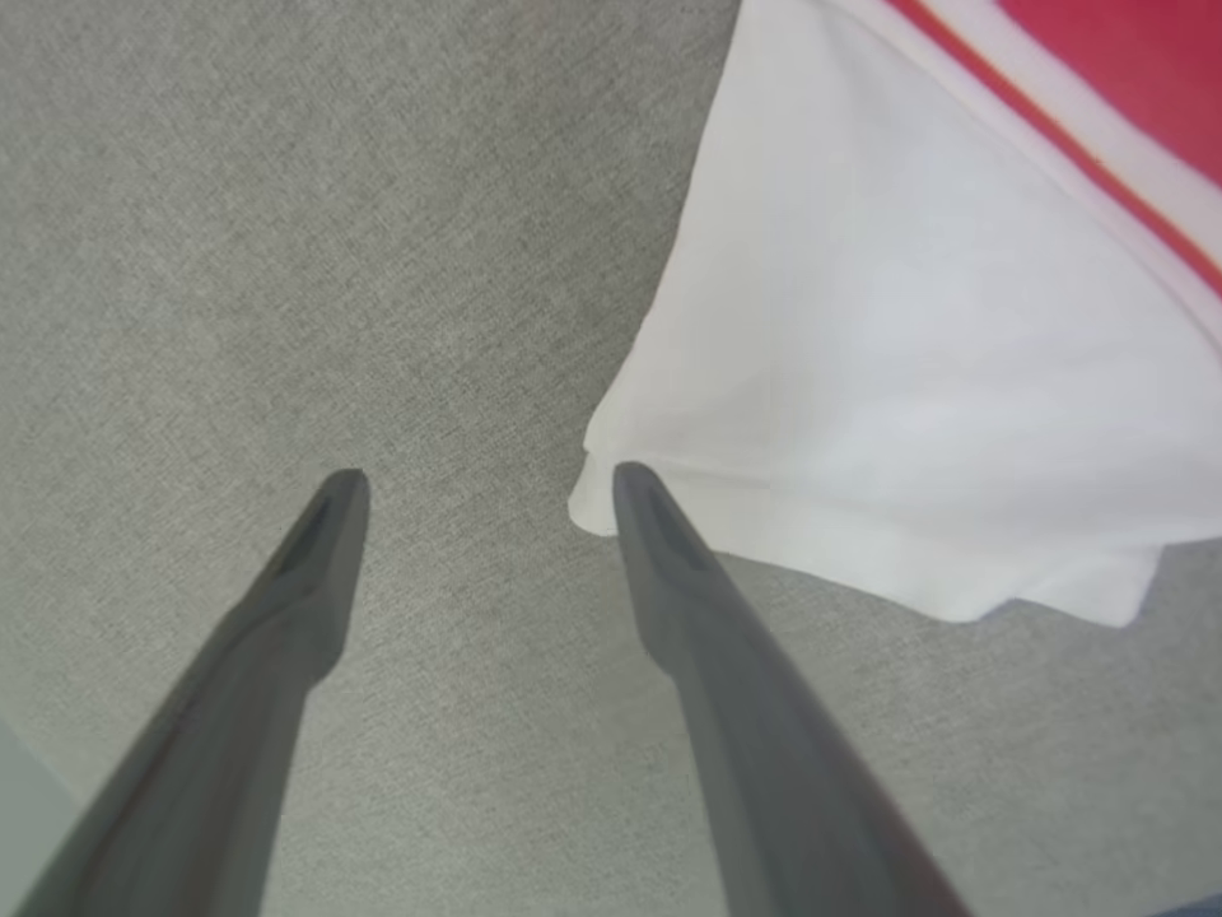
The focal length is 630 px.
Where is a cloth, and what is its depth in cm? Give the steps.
Location: (947, 399)
Edge pixels: (923, 611), (1060, 65)
Apparent span = √((1060 - 923)² + (611 - 65)²) = 563 px
Physical span ≈ 11.9 cm
Distance from the camera = focal length · physical span / apparent span = 630 · 11.9 / 563 = 13.3 cm
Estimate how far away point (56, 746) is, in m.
0.260
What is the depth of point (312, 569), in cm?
8.4
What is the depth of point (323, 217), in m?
0.157
